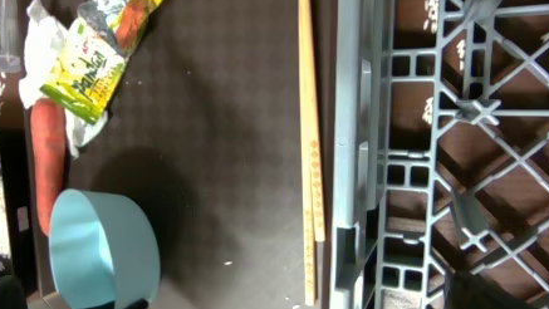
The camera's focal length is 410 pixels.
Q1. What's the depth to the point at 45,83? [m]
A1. 0.332

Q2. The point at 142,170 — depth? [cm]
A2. 34.2

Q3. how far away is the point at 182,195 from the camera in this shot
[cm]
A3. 33.0

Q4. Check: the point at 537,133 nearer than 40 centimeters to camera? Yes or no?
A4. yes

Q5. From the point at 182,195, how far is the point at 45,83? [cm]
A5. 15.2

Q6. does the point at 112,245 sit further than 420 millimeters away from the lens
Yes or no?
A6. no

